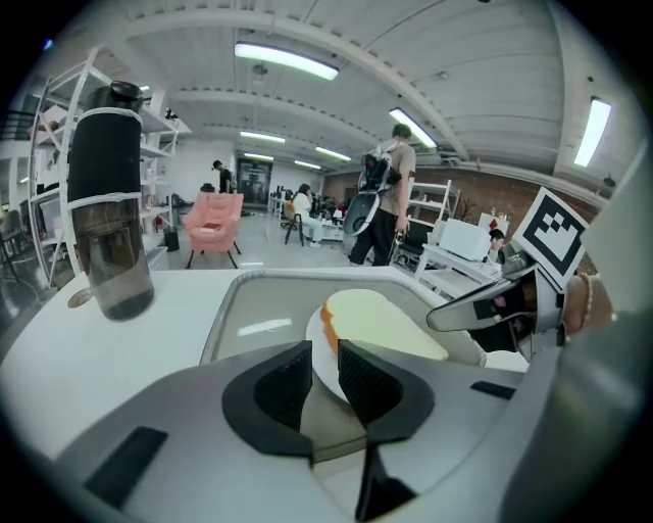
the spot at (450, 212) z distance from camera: 2.8 m
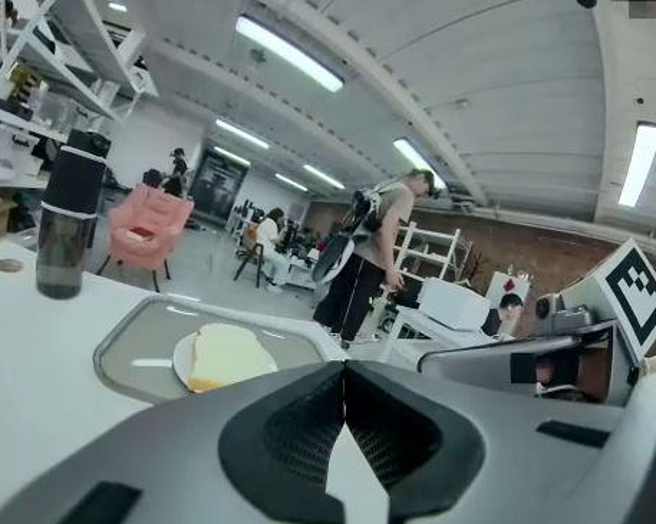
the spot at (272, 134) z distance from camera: 4.5 m
